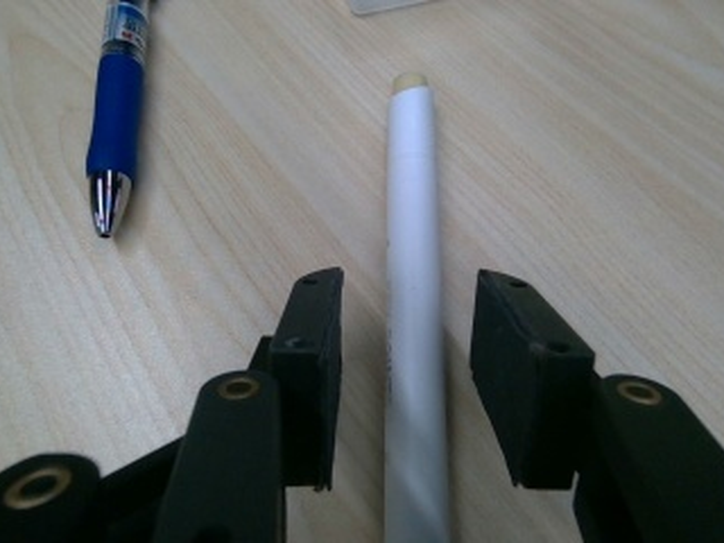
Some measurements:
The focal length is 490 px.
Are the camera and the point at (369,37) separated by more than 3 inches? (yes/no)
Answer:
Yes.
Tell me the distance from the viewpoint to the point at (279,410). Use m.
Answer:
About 0.062 metres.
